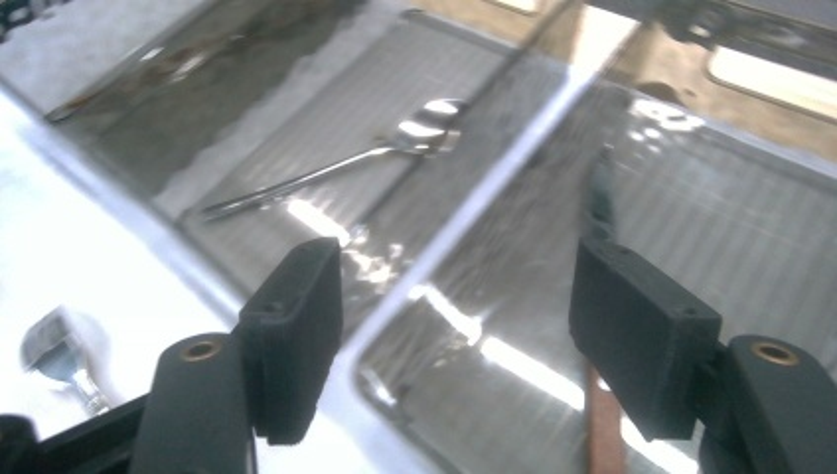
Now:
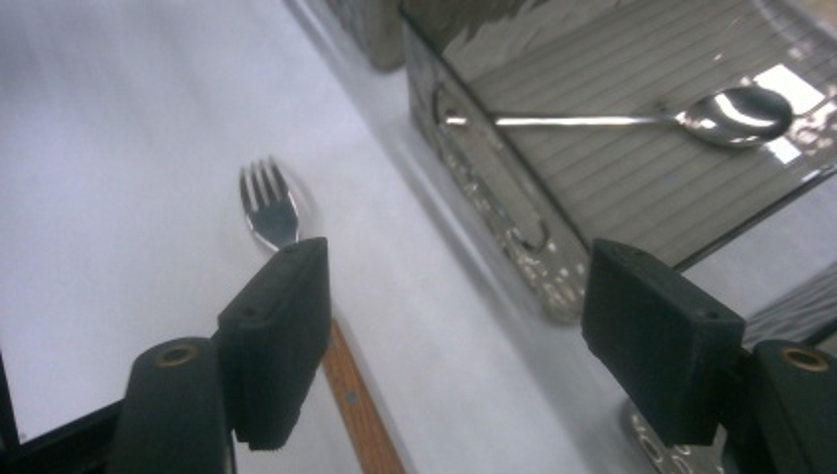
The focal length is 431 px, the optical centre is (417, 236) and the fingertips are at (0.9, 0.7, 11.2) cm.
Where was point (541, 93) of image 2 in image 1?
[288, 166]
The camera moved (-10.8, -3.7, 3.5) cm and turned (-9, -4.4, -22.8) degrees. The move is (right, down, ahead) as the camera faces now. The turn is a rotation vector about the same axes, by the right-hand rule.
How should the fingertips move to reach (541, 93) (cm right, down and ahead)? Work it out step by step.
In image 1: (288, 166)
Lens distortion: small
Without the rotation = (288, 166) rotated by (9, 4.4, 22.8) degrees = (369, 57)
Disparity in x = 369 − 541 = -172 px
Pixels from centre = 369 − 417 = -48 px
Depth = (focal length × move right − pixels from centre × move ahead) ÷ disparity = (431 × (-10.8) − (-48) × 3.5) ÷ (-172) = (-4654.8 − (-168)) ÷ (-172) = -4486.8 ÷ (-172) = 26.1 cm
Right of the camera = (x − centre x) × depth ÷ focal length = (541 − 417) × 26.1 ÷ 431 = 7.5 cm
Down from the camera = (y − centre y) × depth ÷ focal length = (93 − 236) × 26.1 ÷ 431 = -8.7 cm
From the fingertips = (right, down, depth) − fingertips = (7.5, -8.7, 26.1) − (0.9, 0.7, 11.2) = (6.6, -9.4, 14.9) cm
Would closing now pinch that exact spot? no
